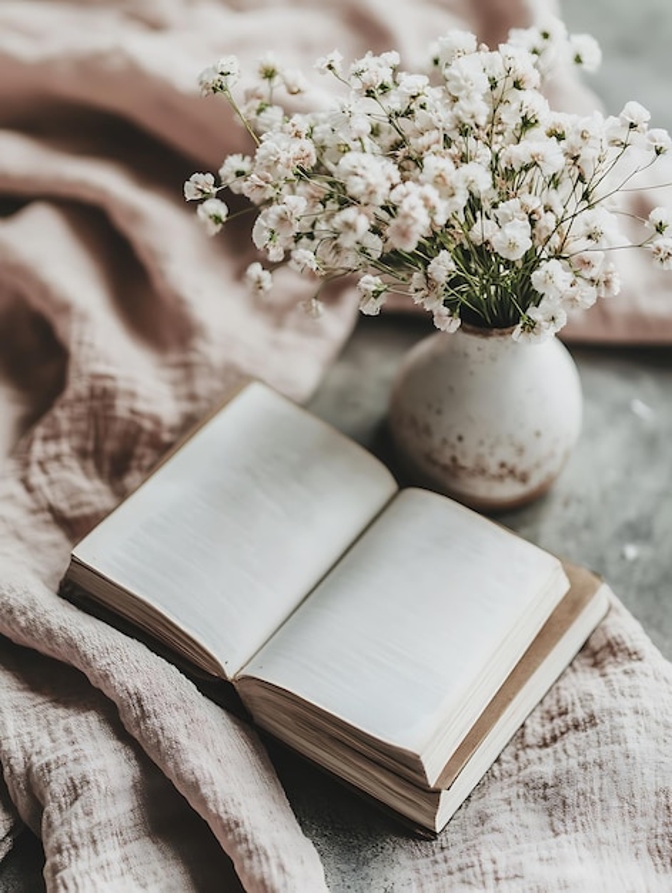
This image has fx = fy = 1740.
<question>Calculate the distance from the open book at (340, 601) to the blank white page at (240, 521).</question>
<answer>Approximately 6.6 centimeters</answer>
<question>What would the open book at (340, 601) measure tip to tip?</question>
<answer>Approximately 21.4 centimeters</answer>
<question>Range to the open book at (340, 601)?</question>
<answer>Approximately 81.8 centimeters</answer>
<question>I'm about to grab the speckled ceramic vase at (485, 415). How wide is it?</question>
<answer>Approximately 9.6 centimeters</answer>
